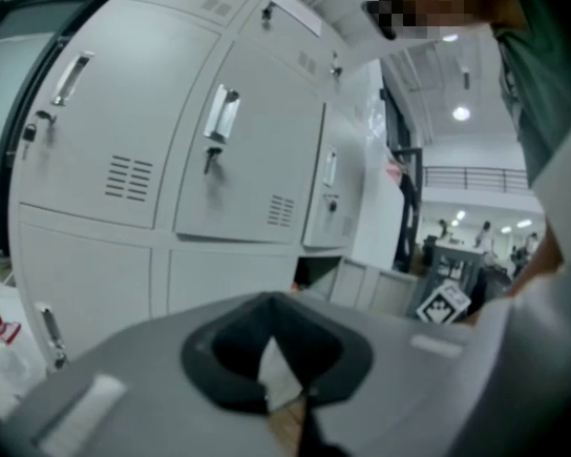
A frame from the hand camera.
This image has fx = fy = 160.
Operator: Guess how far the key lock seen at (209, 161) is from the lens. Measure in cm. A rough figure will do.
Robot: 20 centimeters
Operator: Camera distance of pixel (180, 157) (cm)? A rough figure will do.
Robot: 20 centimeters
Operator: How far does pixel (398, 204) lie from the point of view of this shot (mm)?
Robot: 780 millimeters
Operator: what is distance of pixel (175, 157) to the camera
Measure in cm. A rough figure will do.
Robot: 20 centimeters
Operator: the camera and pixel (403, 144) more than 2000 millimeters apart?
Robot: yep
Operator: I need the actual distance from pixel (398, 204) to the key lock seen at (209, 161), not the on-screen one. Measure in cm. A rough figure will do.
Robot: 94 centimeters
